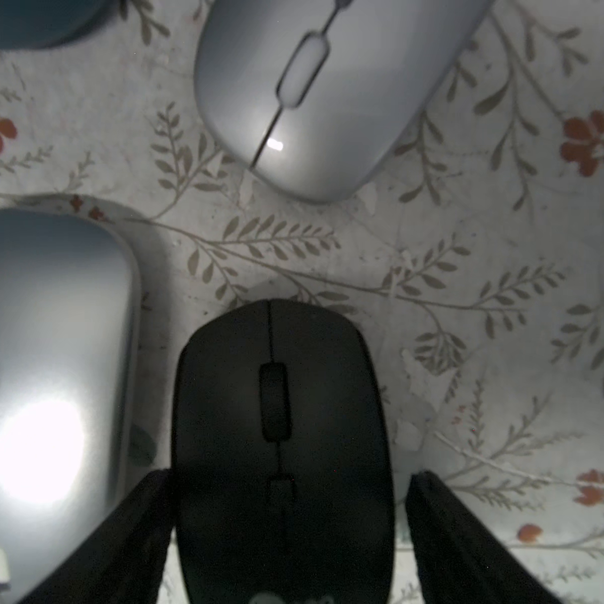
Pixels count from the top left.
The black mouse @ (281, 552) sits 1.6 centimetres from the gripper's fingertips.
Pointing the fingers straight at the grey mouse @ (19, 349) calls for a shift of 7.1 centimetres to the left and 3.9 centimetres up.
